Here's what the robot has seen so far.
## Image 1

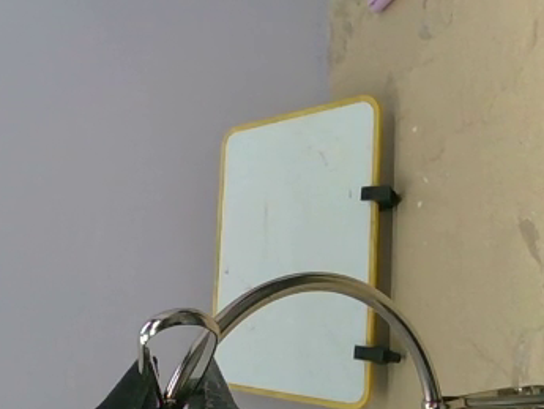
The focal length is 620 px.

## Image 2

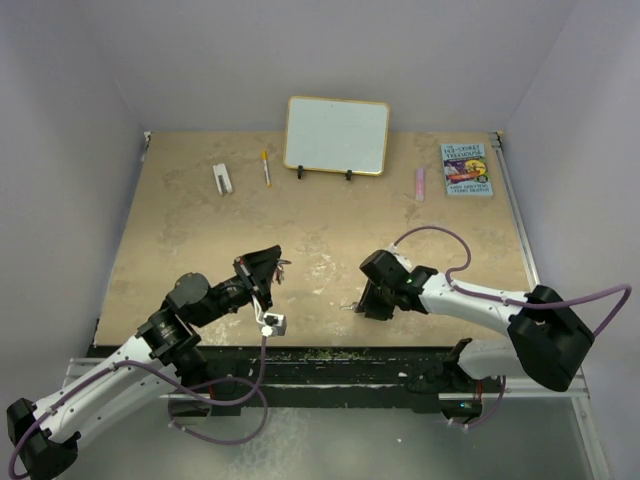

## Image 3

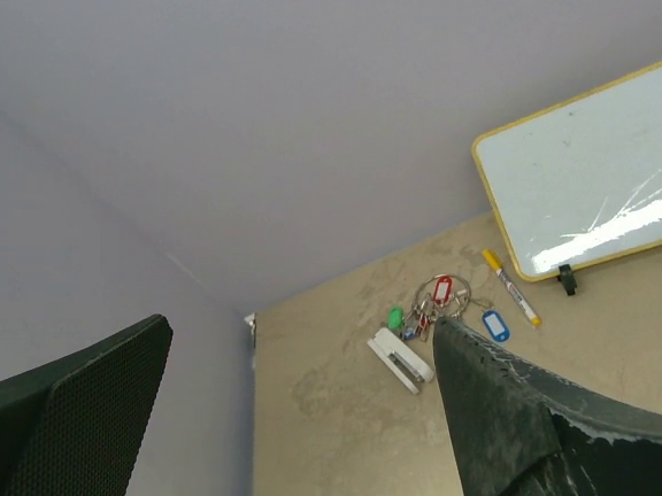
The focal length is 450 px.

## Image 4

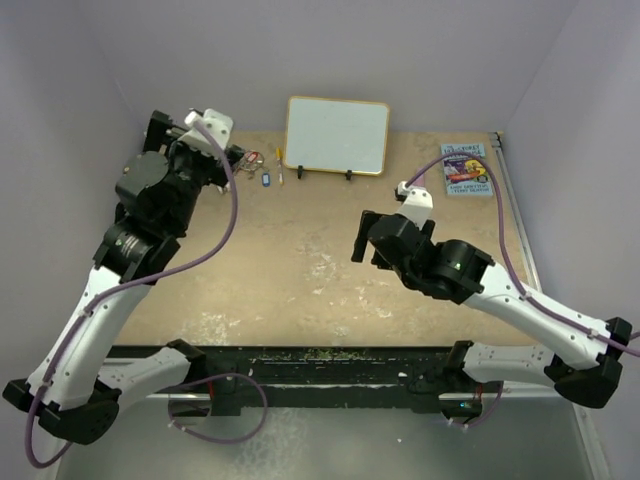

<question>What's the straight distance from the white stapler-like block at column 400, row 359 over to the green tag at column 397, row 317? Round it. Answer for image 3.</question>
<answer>8 centimetres</answer>
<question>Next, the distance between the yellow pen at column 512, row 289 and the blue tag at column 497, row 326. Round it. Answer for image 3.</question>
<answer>6 centimetres</answer>
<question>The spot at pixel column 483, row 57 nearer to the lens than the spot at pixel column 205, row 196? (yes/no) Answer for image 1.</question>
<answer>yes</answer>
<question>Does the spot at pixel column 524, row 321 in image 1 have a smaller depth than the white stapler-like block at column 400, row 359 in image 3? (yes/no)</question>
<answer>yes</answer>
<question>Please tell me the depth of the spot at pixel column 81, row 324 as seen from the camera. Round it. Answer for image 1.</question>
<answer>66 centimetres</answer>
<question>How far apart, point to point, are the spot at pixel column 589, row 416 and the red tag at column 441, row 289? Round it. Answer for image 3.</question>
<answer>62 centimetres</answer>
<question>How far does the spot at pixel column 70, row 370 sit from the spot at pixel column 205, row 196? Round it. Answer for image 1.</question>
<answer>26 centimetres</answer>
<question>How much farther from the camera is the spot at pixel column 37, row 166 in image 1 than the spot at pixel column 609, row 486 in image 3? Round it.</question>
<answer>63 centimetres</answer>
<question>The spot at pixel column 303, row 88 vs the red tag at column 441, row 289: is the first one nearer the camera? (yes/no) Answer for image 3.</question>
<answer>yes</answer>
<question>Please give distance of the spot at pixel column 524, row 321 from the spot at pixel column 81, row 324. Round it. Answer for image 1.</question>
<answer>46 centimetres</answer>
